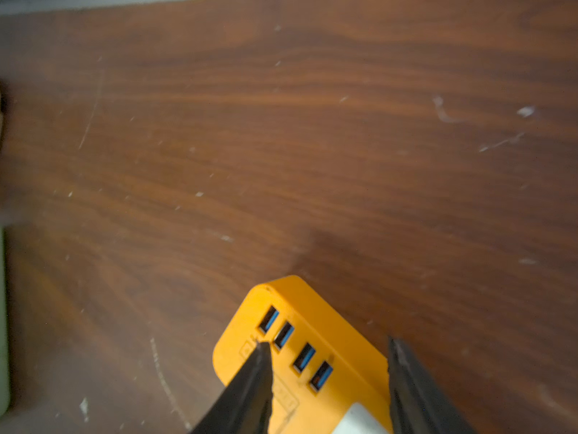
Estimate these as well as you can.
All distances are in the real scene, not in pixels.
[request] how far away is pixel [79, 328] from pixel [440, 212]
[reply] 27.6cm
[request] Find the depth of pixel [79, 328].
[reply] 22.0cm
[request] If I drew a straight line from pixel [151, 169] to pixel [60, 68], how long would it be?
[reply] 19.2cm
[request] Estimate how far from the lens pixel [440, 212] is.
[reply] 10.8cm
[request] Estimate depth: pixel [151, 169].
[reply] 20.7cm
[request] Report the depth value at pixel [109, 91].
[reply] 24.8cm
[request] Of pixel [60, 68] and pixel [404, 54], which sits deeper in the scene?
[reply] pixel [60, 68]
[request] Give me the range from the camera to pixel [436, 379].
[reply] 10.1cm
